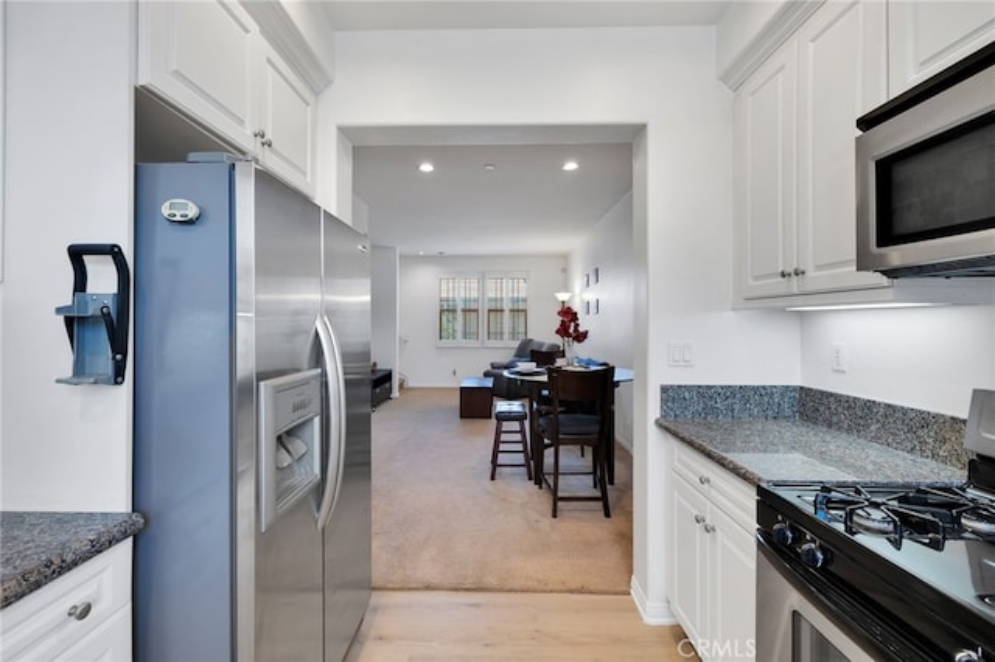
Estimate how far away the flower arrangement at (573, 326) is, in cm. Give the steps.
Edge pixels: (570, 305), (570, 342)
True size ~ 33.0 cm
Apparent size = 342 - 305 = 37 px
Focal length ~ 450 px
Depth = focal length * true size / apparent size = 450 * 33.0 / 37 = 401.4 cm
